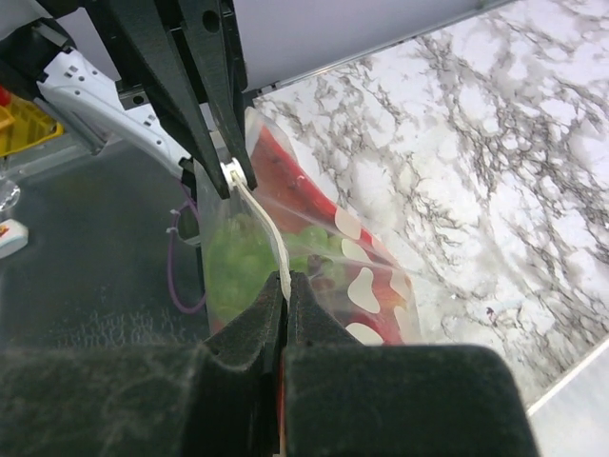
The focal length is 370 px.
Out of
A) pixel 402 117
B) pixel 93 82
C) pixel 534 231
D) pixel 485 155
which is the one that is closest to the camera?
pixel 93 82

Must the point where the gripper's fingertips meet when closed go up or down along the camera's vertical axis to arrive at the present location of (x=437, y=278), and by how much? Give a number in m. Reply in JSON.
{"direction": "down", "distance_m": 0.044}

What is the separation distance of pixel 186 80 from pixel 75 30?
58.2cm

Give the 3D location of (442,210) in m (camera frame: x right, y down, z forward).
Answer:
(0.197, -0.030, 0.541)

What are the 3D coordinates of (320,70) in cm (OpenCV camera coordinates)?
(2.5, -31.3, 72.7)

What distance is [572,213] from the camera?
500mm

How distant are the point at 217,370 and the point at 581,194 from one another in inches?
24.15

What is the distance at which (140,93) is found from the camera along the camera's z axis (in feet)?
0.720

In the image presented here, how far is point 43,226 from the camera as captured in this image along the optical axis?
0.689 m

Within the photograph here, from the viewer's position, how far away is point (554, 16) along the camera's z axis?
66.3cm

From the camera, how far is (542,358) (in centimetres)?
43.2

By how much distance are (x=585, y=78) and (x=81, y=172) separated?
0.916m

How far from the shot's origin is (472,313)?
47.0 centimetres

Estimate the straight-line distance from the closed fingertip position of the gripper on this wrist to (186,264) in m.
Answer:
0.477

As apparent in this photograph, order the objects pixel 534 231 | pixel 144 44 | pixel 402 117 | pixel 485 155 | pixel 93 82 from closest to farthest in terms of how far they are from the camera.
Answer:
pixel 144 44 → pixel 93 82 → pixel 534 231 → pixel 485 155 → pixel 402 117

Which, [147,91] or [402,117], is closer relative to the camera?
[147,91]

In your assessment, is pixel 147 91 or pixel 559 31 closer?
pixel 147 91

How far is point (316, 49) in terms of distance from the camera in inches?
29.19

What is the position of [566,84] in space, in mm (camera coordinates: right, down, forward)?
(418, -237, 593)

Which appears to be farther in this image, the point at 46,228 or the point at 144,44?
the point at 46,228

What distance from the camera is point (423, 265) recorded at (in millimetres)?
511

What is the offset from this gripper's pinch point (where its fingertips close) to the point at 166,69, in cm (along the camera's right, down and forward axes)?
(-6.0, -9.6, 2.4)

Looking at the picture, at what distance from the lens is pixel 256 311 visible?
10.0 cm

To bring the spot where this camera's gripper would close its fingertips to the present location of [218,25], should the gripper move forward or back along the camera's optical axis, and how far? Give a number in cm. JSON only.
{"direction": "forward", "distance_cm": 2.9}

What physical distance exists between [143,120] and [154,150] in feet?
0.129

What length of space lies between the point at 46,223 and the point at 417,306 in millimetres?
675

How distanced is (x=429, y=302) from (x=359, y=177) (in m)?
0.223
